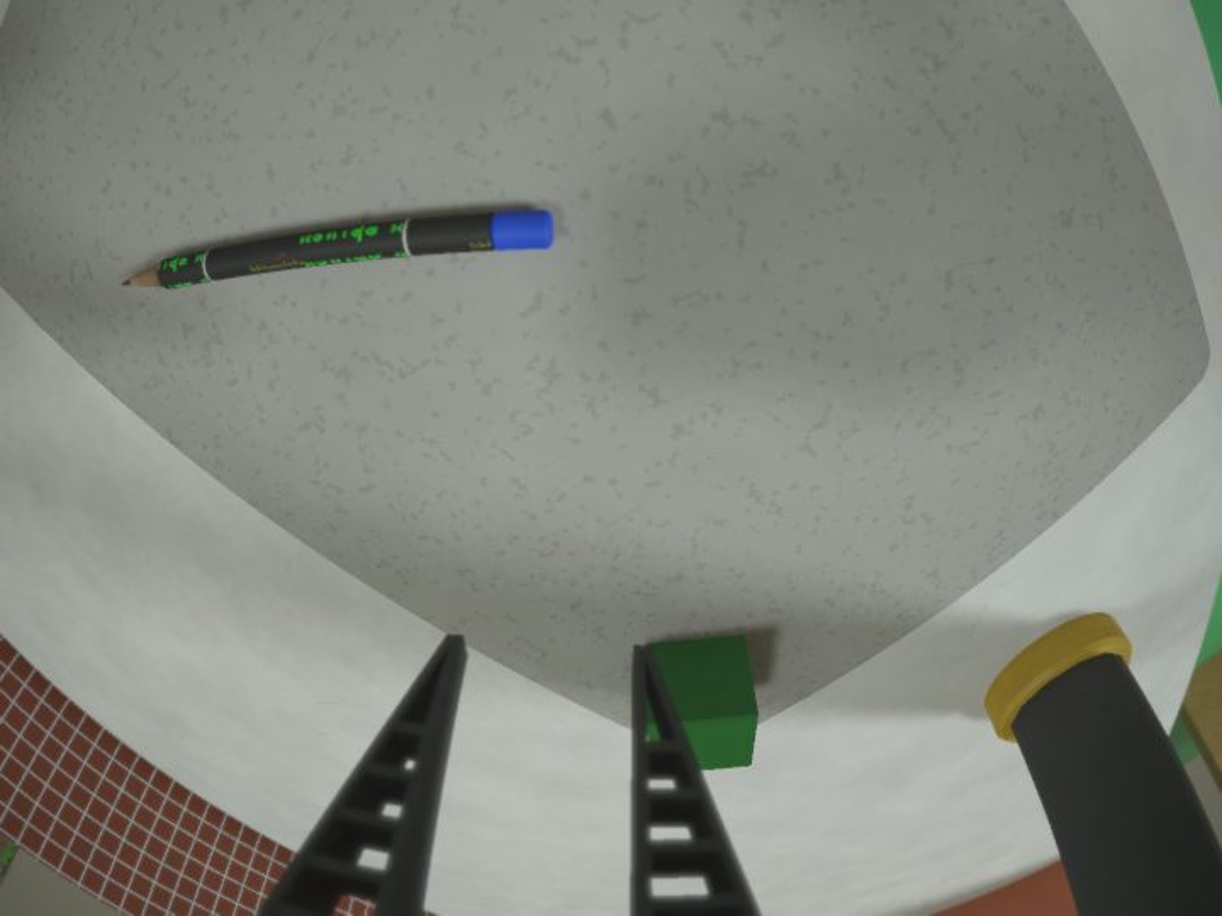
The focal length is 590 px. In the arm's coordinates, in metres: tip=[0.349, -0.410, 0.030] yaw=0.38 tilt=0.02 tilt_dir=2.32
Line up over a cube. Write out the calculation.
Cube: at (711, 698)
Going straight down, the gripper lands at: (582, 406)
Gap right in the picture ≈ 0.048 m
Gap up in the picture ≈ -0.098 m
Picture right, in the arm's axes = (cos(yaw), sin(yaw)) = (cos(0.38), sin(0.38)) = (0.929, 0.371)
Picture up, in the arm's axes = (-sin(yaw), cos(yaw)) = (-0.371, 0.929)
Move = gap right × picture right + gap up × picture up = 0.048 × (0.929, 0.371) + (-0.098) × (-0.371, 0.929) = (0.081, -0.073) m
Target = tip + move = (0.349, -0.410) + (0.081, -0.073) = (0.430, -0.483) m
Length of the move = √(0.081² + (-0.073)²) = 0.109 m
Lined up already (within 0.02 m)? 0.109 ≥ 0.02, so no
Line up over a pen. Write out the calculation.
Pen: at (355, 246)
Going straight down, the gripper lands at: (582, 406)
Gap right in the picture ≈ -0.059 m
Gap up in the picture ≈ 0.050 m
Picture right, in the arm's axes = (cos(yaw), sin(yaw)) = (cos(0.38), sin(0.38)) = (0.929, 0.371)
Picture up, in the arm's axes = (-sin(yaw), cos(yaw)) = (-0.371, 0.929)
Move = gap right × picture right + gap up × picture up = -0.059 × (0.929, 0.371) + 0.050 × (-0.371, 0.929) = (-0.073, 0.025) m
Target = tip + move = (0.349, -0.410) + (-0.073, 0.025) = (0.276, -0.385) m
Length of the move = √((-0.073)² + 0.025²) = 0.077 m
Lined up already (within 0.02 m)? 0.077 ≥ 0.02, so no
